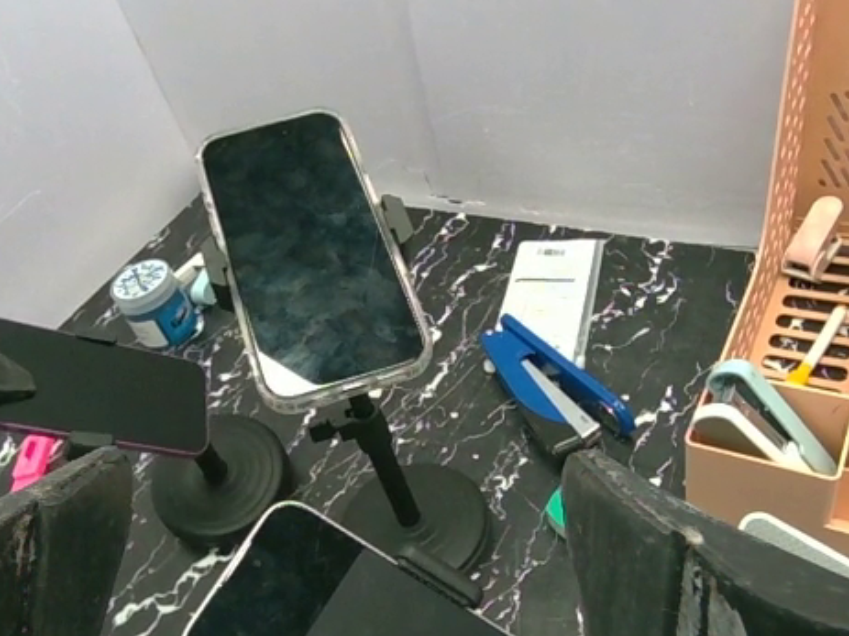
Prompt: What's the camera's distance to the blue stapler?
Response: Maybe 61.1 centimetres.

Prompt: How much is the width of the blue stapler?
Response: Maybe 5.7 centimetres.

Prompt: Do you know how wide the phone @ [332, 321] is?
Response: I'd put it at 7.3 centimetres.

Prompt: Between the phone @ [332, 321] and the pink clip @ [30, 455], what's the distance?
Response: About 52.1 centimetres, straight-line.

